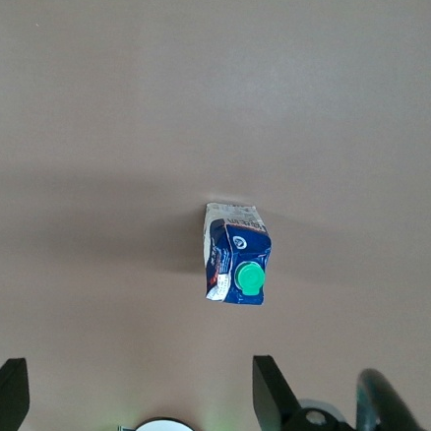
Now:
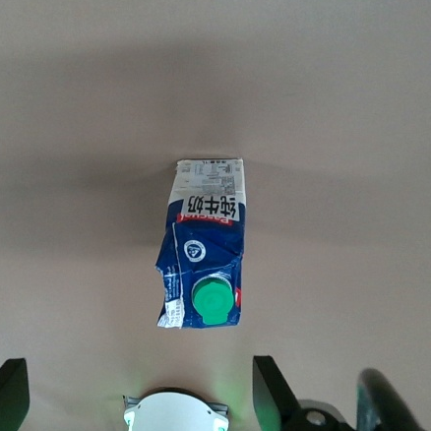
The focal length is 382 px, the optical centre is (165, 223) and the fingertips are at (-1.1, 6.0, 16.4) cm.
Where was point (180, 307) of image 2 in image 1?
[227, 280]
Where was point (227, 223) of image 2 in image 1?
[258, 231]
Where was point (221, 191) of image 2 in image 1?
[247, 218]
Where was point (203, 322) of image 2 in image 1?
[242, 293]
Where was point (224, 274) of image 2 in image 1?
[258, 261]
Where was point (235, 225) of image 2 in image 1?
[264, 233]
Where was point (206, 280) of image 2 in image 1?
[246, 263]
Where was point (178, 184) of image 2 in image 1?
[213, 214]
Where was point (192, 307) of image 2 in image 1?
[235, 281]
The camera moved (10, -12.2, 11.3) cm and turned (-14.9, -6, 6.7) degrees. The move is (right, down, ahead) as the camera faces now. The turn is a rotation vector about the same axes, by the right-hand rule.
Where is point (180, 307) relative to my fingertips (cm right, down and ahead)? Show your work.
In image 1: (227, 280)
Lens distortion: small
Corrected for the turn = (227, 280) rotated by (14.9, 6, -6.7) degrees = (269, 170)
Shift in y = 170 - 307 = -137 px
Pixels from centre = 170 - 223 = -53 px
Depth = (focal length * move down - pixels from centre * move ahead) / shift = (382 * (-12.2) - (-53) * 11.3) / (-137) = (-4660.4 - (-598.9)) / (-137) = -4061.5 / (-137) = 29.6 cm
Right of the camera = (x - centre x) * depth / focal length = (180 - 165) * 29.6 / 382 = 1.2 cm
Down from the camera = (y - centre y) * depth / focal length = (307 - 223) * 29.6 / 382 = 6.5 cm
From the fingertips = (right, down, depth) - fingertips = (1.2, 6.5, 29.6) - (-1.1, 6.0, 16.4) = (2.3, 0.5, 13.2) cm
Between the fingers? no
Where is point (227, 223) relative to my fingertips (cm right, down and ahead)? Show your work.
In image 1: (258, 231)
Lens distortion: small
Corrected for the turn = (258, 231) rotated by (14.9, 6, -6.7) degrees = (300, 114)
Shift in y = 114 - 223 = -109 px
Pixels from centre = 114 - 223 = -109 px
Depth = (focal length * move down - pixels from centre * move ahead) / shift = (382 * (-12.2) - (-109) * 11.3) / (-109) = (-4660.4 - (-1231.7)) / (-109) = -3428.7 / (-109) = 31.5 cm
Right of the camera = (x - centre x) * depth / focal length = (227 - 165) * 31.5 / 382 = 5.1 cm
Down from the camera = (y - centre y) * depth / focal length = (223 - 223) * 31.5 / 382 = 0.0 cm
From the fingertips = (right, down, depth) - fingertips = (5.1, 0.0, 31.5) - (-1.1, 6.0, 16.4) = (6.2, -6.0, 15.1) cm
Between the fingers? no
